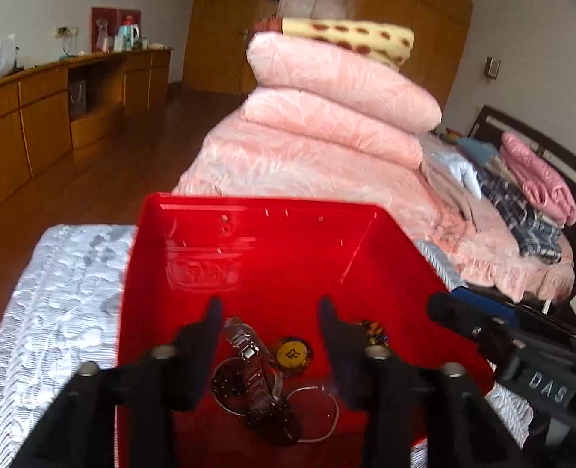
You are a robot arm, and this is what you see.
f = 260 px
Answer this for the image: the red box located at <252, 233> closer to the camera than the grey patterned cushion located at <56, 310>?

no

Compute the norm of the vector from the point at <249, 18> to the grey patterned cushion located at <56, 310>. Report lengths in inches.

152.5 inches

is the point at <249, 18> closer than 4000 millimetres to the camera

yes

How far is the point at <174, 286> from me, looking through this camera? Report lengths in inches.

8.5 inches

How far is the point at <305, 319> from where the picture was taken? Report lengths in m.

0.226 metres

